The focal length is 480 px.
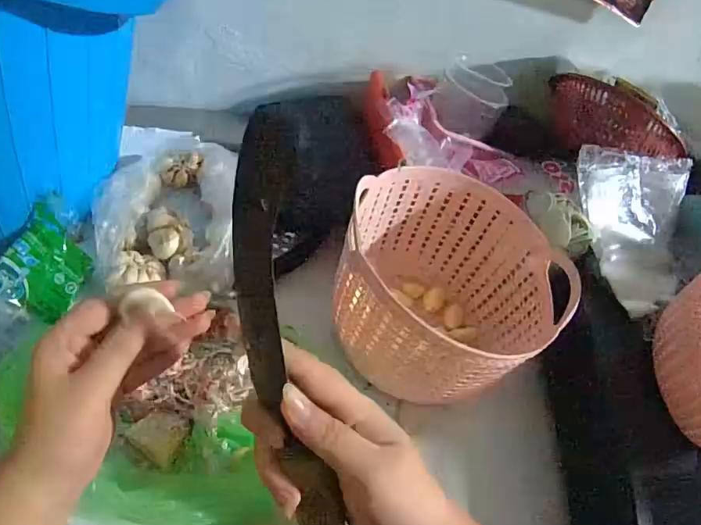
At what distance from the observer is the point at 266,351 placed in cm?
22.7

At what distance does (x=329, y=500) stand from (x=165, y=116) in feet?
1.726

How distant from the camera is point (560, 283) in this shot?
0.378 metres

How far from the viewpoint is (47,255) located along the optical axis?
34.7 cm

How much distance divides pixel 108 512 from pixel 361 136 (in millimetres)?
426

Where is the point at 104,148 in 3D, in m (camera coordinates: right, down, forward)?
(-0.212, -0.112, 0.384)

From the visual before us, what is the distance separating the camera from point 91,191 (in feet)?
1.249

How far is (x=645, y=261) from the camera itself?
0.451m

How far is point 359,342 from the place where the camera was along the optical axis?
367 mm

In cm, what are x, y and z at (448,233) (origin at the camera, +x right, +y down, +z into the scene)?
(9.5, -3.0, 46.3)

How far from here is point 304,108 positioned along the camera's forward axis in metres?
0.533

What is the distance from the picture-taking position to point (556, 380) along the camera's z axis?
435 mm

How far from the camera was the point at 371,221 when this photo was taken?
0.428 m

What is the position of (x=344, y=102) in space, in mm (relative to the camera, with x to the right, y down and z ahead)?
(-2, -182, 526)
